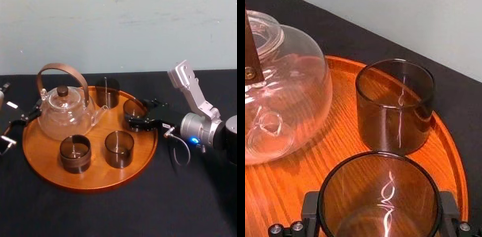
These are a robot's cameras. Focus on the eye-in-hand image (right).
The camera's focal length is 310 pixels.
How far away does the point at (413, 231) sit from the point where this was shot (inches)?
It's 7.5 inches away.
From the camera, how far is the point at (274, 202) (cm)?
Estimated at 24.8 centimeters.
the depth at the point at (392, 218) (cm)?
Close to 20.0 centimeters.
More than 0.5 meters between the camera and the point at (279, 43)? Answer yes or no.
no
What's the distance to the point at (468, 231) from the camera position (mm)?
The camera is 152 millimeters from the point at (468, 231).
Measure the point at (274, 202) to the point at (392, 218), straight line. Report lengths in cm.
I'd say 10.0 centimeters.
